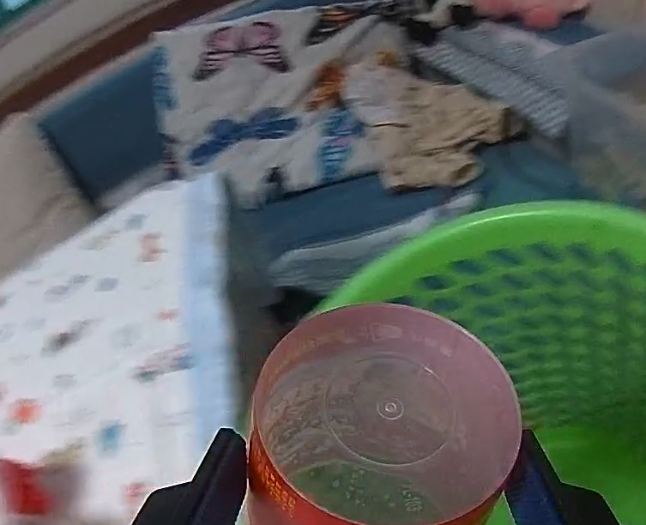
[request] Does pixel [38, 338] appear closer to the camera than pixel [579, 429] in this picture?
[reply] nope
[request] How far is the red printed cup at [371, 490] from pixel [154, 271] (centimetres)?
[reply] roughly 40.8 centimetres
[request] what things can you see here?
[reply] there's a cup in a gripper, a plastic basket, a sofa with a butterfly-print pillow and some clothes, and a white patterned cloth surface.
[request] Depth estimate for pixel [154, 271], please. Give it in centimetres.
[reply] Looks like 46.6 centimetres.
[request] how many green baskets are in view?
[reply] just one
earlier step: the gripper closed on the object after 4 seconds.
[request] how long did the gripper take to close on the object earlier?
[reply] it took 4 seconds.
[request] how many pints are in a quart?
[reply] 2 pints
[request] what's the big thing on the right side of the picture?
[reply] it's a green plastic basket with holes in its side.
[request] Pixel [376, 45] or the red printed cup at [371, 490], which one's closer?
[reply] Closer: the red printed cup at [371, 490]
